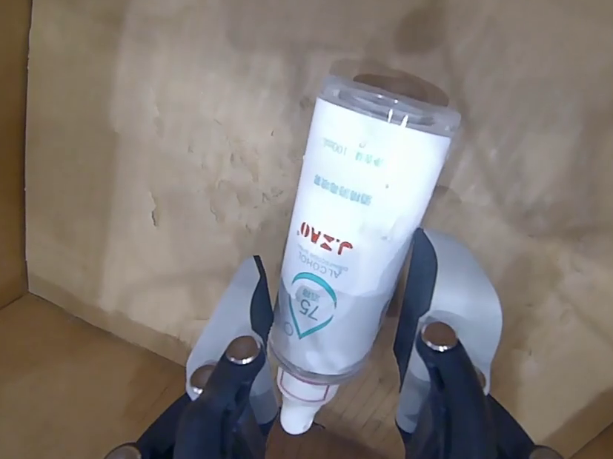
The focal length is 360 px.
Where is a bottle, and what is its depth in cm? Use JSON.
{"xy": [376, 149], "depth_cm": 8.7}
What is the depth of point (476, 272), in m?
0.099
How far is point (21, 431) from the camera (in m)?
0.132
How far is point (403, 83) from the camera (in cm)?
11.6
